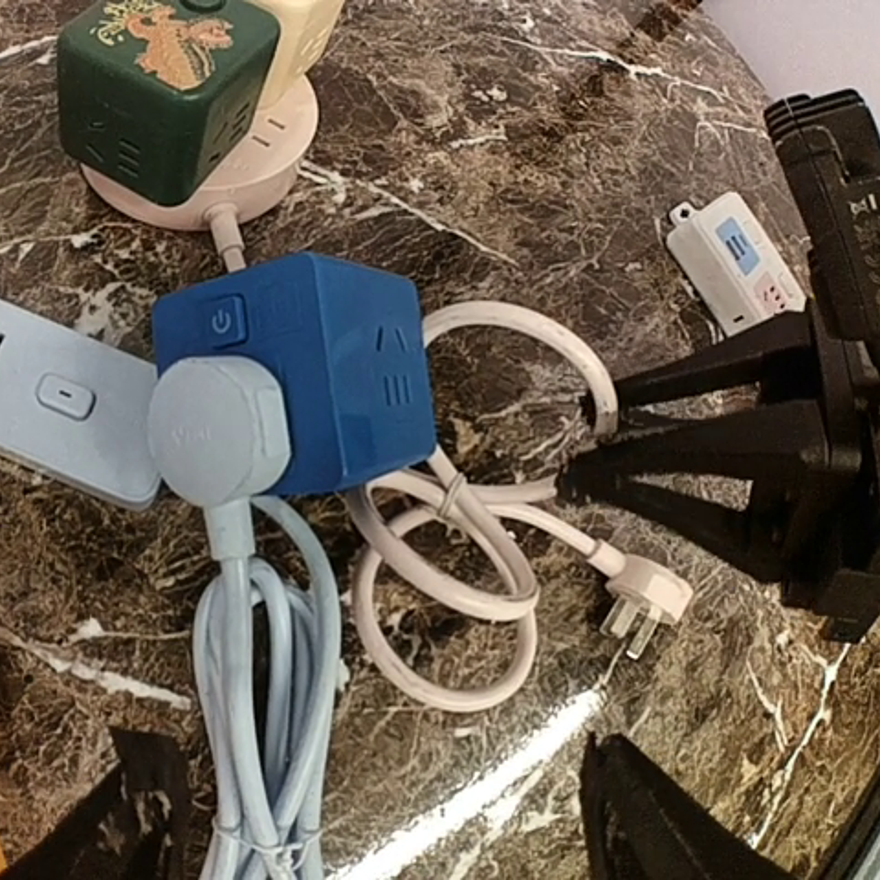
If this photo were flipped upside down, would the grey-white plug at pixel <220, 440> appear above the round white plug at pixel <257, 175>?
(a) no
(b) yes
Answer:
b
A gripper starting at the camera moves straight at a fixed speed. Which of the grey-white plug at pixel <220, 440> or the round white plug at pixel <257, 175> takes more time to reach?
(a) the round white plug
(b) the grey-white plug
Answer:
a
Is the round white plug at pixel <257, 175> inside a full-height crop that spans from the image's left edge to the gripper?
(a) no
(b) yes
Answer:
b
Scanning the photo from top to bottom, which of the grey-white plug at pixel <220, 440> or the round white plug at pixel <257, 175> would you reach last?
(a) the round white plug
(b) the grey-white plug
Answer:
b
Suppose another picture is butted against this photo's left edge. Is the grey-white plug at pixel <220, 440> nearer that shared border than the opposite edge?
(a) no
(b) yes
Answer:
b
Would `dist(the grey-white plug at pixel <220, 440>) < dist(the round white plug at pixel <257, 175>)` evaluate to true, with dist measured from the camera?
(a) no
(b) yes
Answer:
b
